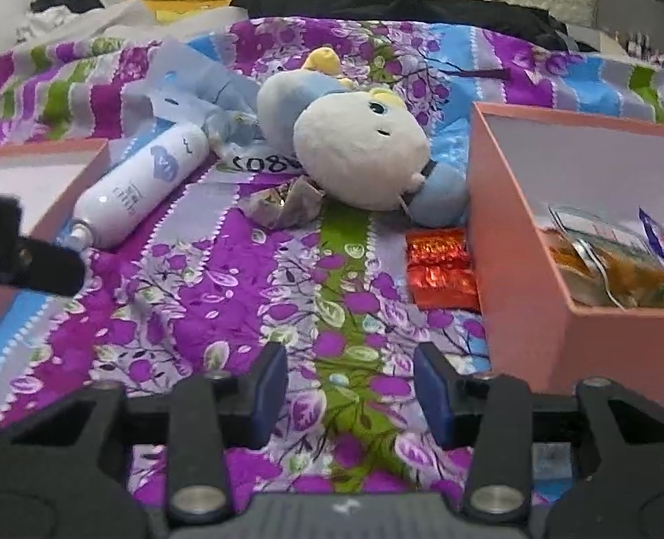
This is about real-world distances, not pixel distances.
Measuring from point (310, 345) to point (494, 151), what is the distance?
19.4cm

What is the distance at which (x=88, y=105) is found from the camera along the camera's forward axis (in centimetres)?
71.0

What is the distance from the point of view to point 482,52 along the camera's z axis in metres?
0.714

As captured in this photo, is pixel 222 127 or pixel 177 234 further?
pixel 222 127

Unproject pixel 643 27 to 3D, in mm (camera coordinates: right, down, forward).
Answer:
(1356, -1033, 1728)

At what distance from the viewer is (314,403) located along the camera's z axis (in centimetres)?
27.3

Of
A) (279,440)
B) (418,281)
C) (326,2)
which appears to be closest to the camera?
(279,440)

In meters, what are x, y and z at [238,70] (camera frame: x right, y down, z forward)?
(-0.136, -0.283, 0.682)

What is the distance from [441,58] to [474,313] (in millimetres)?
508

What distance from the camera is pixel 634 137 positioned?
459 mm

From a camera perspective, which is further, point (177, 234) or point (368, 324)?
point (177, 234)

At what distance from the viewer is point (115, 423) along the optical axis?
0.079 m

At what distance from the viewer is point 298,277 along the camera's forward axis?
41.0 cm

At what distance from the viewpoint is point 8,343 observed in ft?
1.051

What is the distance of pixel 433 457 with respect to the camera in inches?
9.61

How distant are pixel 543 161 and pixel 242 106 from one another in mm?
373

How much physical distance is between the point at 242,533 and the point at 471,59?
2.567 feet

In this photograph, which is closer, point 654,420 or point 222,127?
point 654,420

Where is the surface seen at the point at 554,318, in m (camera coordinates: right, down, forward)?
(0.096, 0.022, 0.207)

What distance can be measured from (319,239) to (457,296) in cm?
13.8

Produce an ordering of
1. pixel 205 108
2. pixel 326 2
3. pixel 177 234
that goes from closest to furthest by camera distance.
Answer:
pixel 177 234 < pixel 205 108 < pixel 326 2

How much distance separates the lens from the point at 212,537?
2.04 inches

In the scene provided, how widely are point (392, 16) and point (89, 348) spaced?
81.9cm
